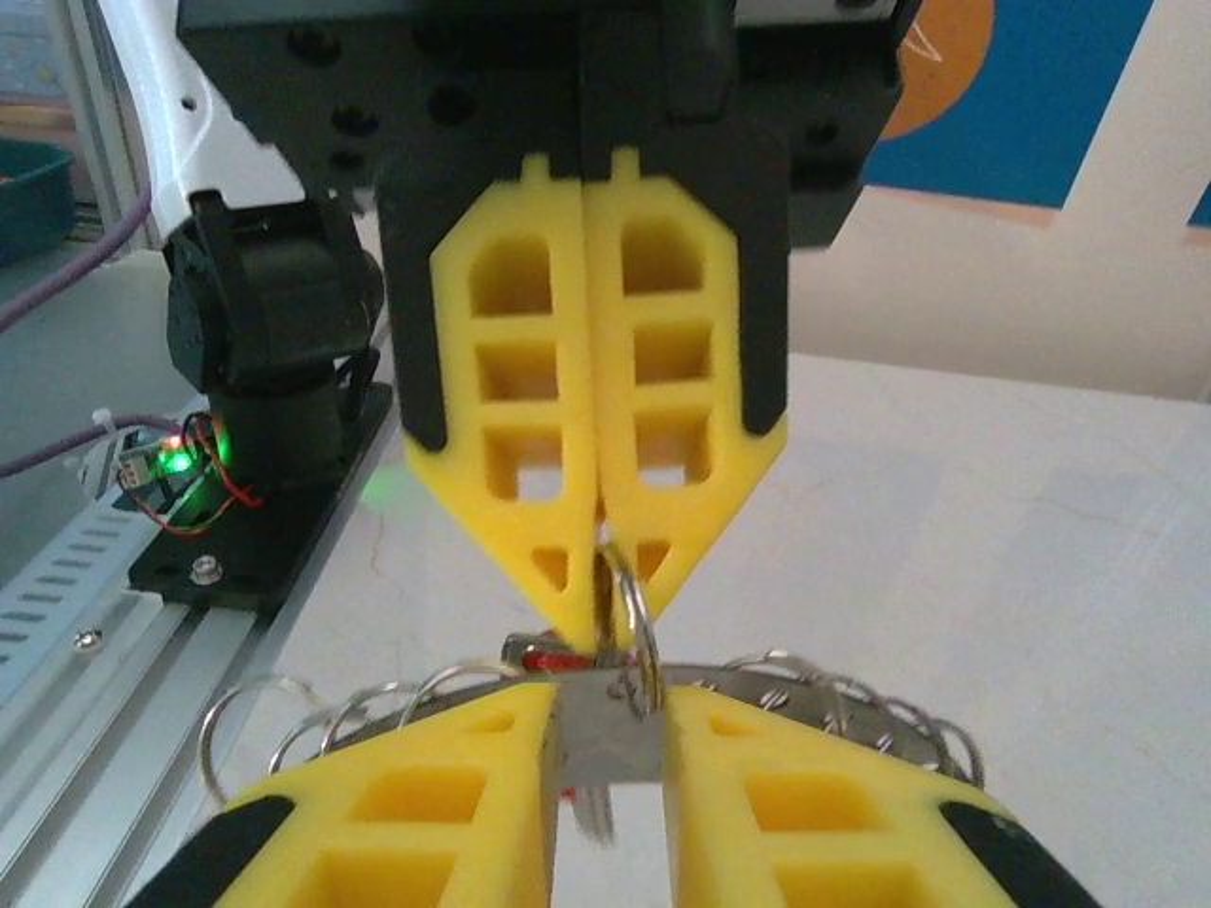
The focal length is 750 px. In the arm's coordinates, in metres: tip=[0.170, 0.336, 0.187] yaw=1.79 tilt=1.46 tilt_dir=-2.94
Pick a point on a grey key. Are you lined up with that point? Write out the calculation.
Grey key: at (610, 740)
Where the gripper would land if lowered straight down: (607, 740)
Offset right in the picture: about 0.001 m
Offset up in the picture: about 0.001 m
Picture right, in the arm's axes = (cos(yaw), sin(yaw)) = (cos(1.79), sin(1.79)) = (-0.217, 0.976)
Picture up, in the arm's axes = (-sin(yaw), cos(yaw)) = (-0.976, -0.217)
Move = offset right * picture right + offset up * picture up = 0.001 * (-0.217, 0.976) + 0.001 * (-0.976, -0.217) = (-0.001, 0.001) m
New position = tip + move = (0.170, 0.336) + (-0.001, 0.001) = (0.169, 0.337) m
Distance to move = sqrt((-0.001)^2 + 0.001^2) = 0.001 m
Lined up (within 0.02 m)? 0.001 < 0.02, so yes
